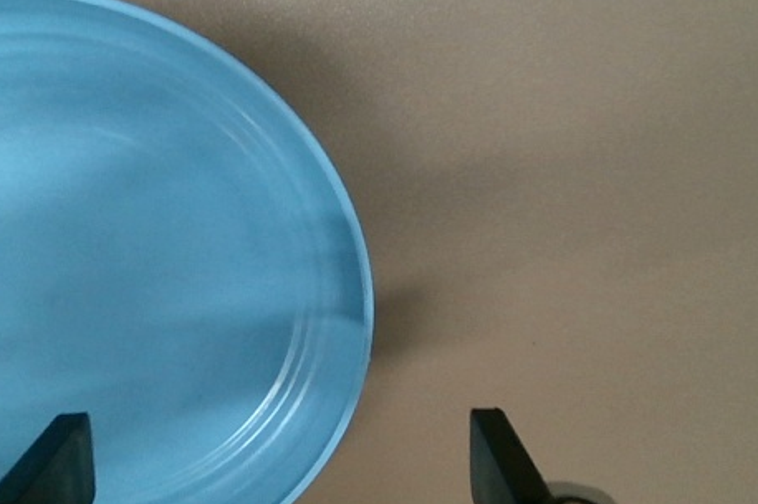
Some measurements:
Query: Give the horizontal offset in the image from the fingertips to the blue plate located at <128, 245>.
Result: left: 5.1 centimetres
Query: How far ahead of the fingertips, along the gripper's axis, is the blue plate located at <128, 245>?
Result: ~4.5 centimetres
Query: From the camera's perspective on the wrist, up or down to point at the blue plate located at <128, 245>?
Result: up
